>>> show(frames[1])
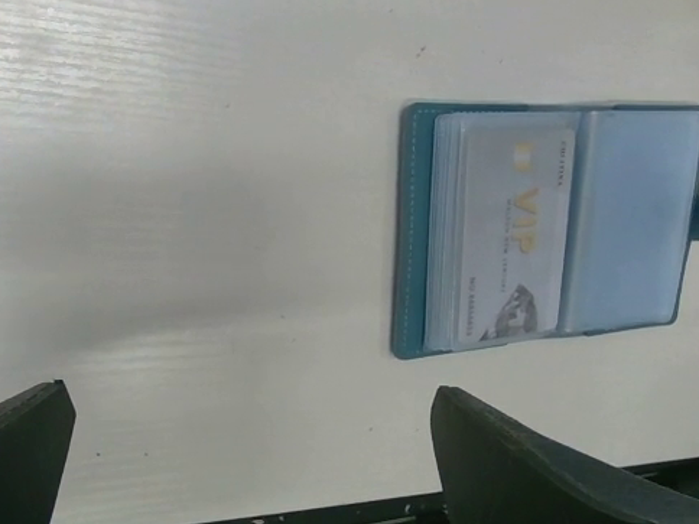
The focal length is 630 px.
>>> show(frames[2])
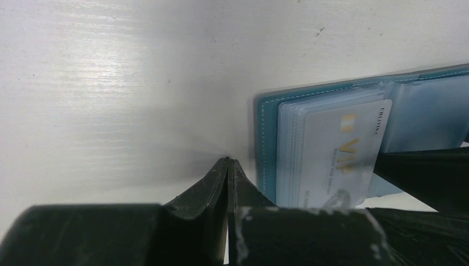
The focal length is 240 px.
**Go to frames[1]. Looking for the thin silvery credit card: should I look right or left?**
Right.

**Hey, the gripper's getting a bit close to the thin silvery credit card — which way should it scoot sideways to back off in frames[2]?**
Left.

